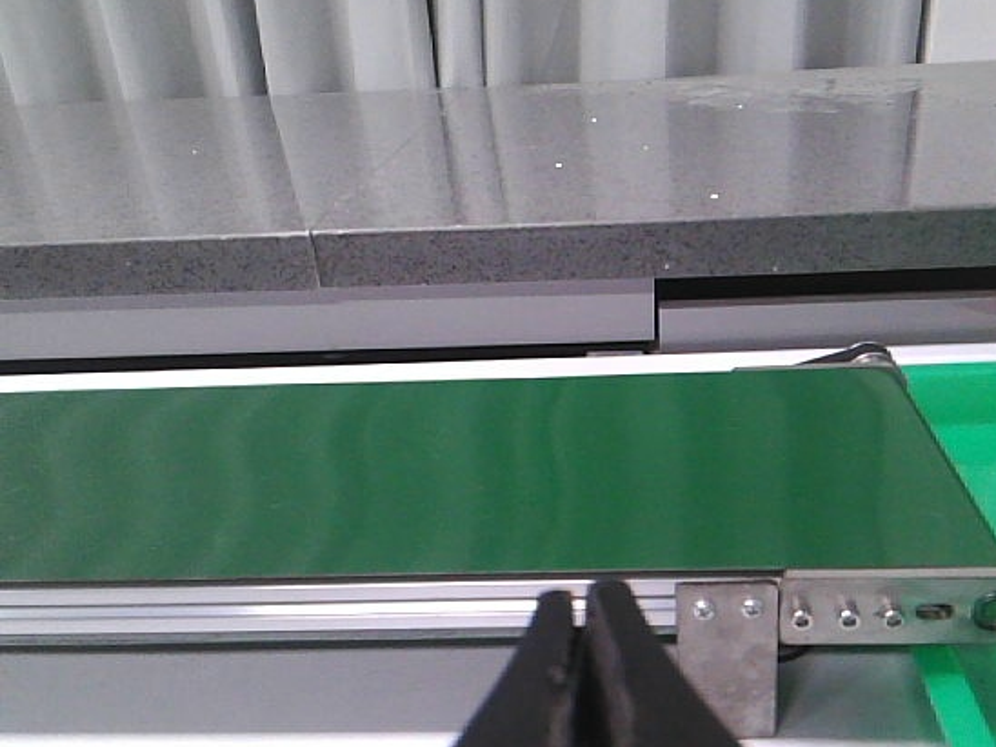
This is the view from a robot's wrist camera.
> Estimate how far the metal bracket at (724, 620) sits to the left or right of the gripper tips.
Right by 1.8 inches
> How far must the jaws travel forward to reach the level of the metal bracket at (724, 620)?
6.2 inches
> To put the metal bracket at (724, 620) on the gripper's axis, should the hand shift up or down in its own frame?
Down
